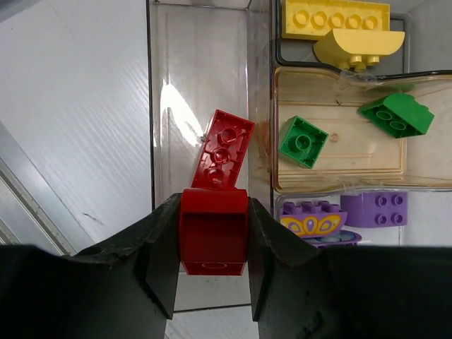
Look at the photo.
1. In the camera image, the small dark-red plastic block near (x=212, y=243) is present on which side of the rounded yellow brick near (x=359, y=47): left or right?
Left.
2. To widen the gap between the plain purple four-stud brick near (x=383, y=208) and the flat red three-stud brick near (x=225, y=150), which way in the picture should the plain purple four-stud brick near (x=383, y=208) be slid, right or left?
Right.
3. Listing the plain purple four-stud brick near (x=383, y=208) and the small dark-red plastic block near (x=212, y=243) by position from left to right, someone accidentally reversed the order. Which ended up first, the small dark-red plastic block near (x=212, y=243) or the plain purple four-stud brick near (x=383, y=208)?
The plain purple four-stud brick.
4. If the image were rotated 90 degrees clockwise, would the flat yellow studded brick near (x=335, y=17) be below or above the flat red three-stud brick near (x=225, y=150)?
Below.
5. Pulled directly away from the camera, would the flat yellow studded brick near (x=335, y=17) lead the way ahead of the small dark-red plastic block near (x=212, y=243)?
Yes.
